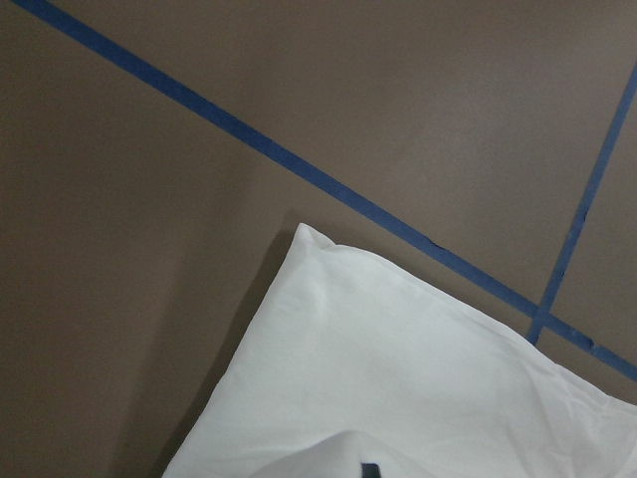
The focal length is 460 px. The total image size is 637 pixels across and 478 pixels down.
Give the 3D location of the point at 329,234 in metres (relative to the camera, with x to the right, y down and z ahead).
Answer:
(0.007, -0.004, 0.276)

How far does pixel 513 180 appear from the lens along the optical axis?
314 millimetres

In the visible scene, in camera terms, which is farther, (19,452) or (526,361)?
(526,361)

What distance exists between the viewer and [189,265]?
0.831 ft

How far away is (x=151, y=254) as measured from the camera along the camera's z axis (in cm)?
24.8

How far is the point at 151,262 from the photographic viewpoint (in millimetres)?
248

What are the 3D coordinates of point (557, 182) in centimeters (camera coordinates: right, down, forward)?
(16.7, -4.1, 32.4)

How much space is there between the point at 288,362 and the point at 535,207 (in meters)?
0.198

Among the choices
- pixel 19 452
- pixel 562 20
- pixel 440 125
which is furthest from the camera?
pixel 562 20

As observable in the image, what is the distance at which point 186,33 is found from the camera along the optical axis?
0.258 meters

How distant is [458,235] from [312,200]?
0.100m

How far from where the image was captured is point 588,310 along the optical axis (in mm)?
328

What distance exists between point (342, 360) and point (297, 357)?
0.028m

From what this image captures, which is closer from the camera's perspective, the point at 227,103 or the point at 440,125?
the point at 227,103

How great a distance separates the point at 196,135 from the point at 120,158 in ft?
0.136

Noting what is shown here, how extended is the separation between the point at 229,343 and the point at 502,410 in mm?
183

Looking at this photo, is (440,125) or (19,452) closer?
(19,452)

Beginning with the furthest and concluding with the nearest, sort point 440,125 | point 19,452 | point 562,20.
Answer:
point 562,20 → point 440,125 → point 19,452

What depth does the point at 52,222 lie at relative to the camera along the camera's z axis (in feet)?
0.773

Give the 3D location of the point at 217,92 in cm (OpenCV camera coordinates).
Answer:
(-5.7, -8.4, 26.1)

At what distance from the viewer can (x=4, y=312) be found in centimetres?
22.8

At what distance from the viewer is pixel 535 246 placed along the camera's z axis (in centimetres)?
31.7

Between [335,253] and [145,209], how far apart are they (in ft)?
0.356
